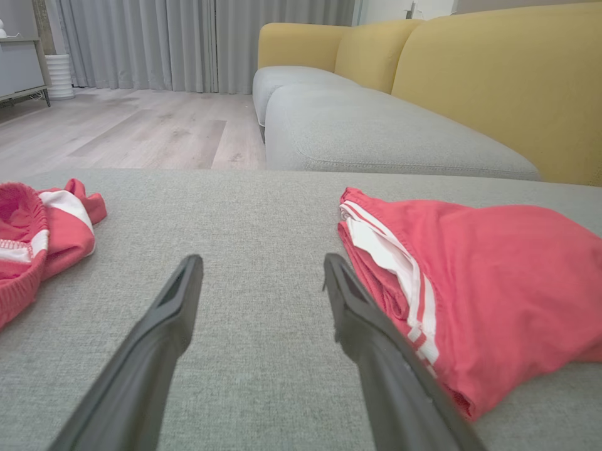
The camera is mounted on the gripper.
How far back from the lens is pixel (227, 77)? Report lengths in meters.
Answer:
About 3.35 metres
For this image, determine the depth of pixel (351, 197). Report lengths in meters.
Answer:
About 0.30 metres
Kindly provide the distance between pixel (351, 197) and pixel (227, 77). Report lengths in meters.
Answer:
About 3.54 metres
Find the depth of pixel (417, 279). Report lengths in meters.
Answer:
About 0.20 metres
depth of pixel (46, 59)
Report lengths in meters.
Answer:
About 2.24 metres
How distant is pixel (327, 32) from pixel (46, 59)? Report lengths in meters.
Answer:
About 2.29 metres
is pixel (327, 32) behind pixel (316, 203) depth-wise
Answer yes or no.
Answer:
Yes
